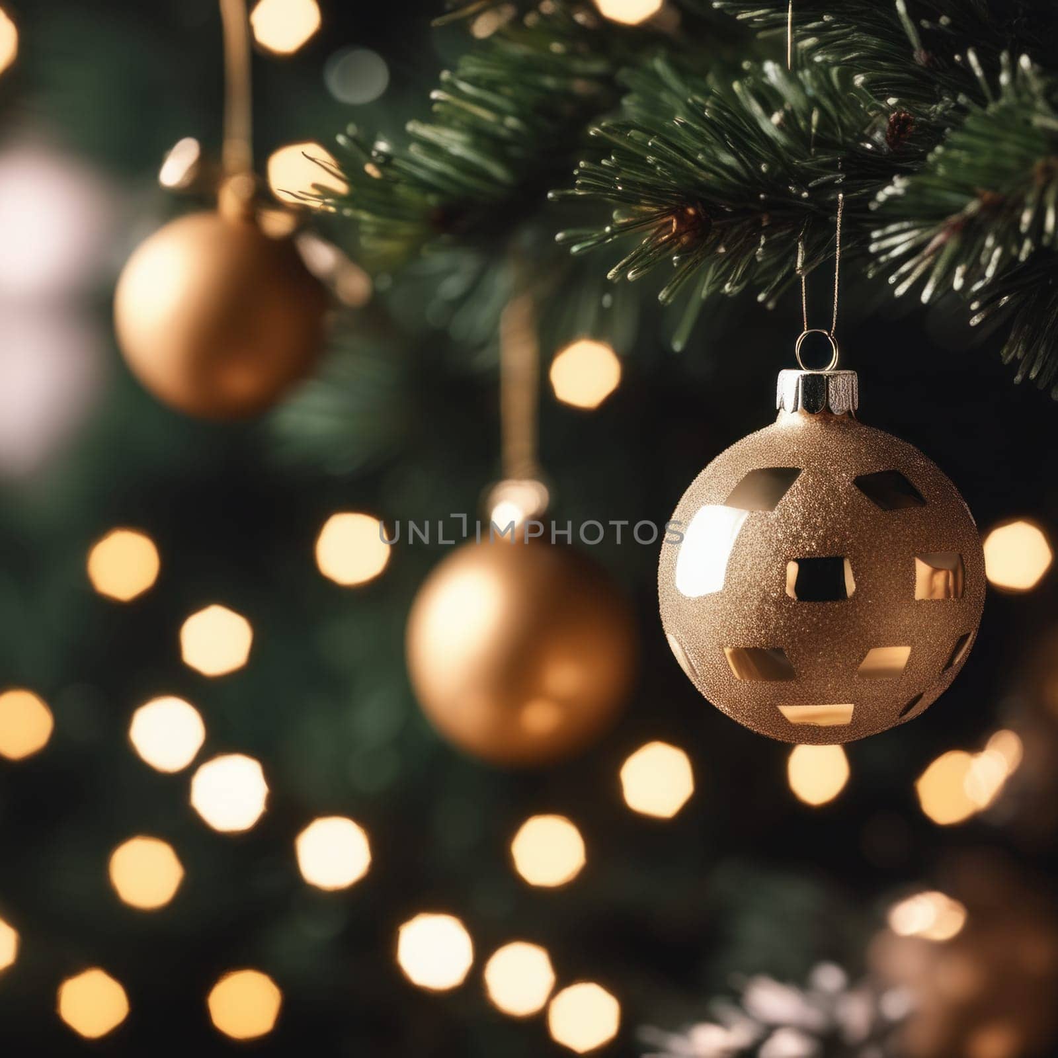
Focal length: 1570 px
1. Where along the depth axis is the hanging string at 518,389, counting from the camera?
21.1 inches.
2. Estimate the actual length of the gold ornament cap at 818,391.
0.7 inches.
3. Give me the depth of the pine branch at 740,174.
12.9 inches.
